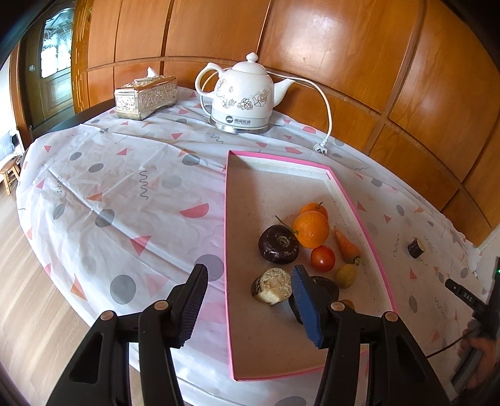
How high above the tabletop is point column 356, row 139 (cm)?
4.5
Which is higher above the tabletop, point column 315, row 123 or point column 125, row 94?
point column 125, row 94
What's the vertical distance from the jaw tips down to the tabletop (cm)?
6.0
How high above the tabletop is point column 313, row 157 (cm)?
1.7
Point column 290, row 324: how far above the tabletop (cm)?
0.0
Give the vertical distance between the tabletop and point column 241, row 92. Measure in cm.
9.4
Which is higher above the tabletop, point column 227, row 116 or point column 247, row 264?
point column 227, row 116
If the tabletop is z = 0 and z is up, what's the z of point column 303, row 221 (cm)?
4.2
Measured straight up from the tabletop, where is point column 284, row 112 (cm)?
3.5
